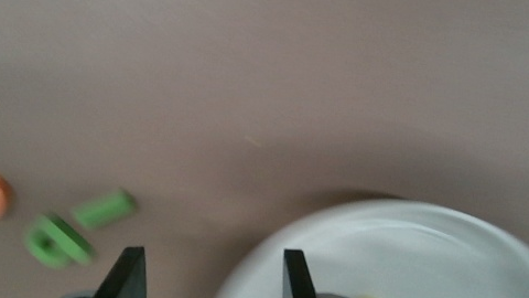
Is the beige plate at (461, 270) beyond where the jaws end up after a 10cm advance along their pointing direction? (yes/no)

no

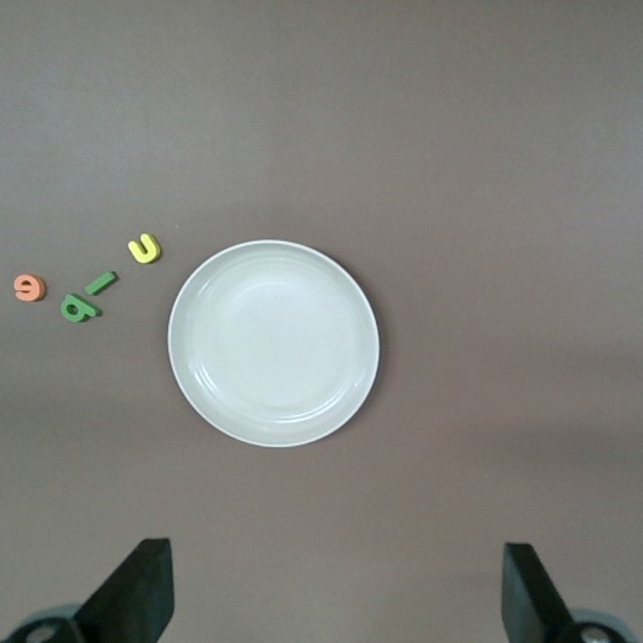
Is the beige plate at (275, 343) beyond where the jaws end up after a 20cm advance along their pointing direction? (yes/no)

yes

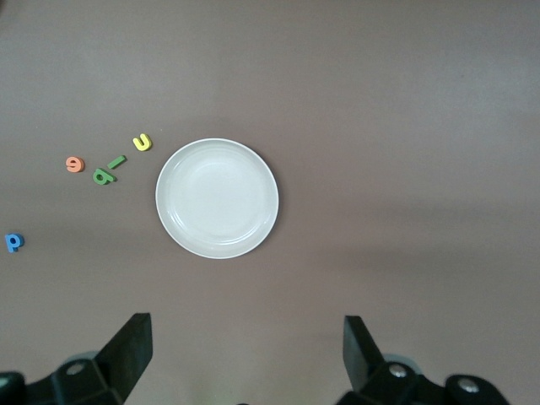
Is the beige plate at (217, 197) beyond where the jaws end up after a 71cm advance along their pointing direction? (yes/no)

no

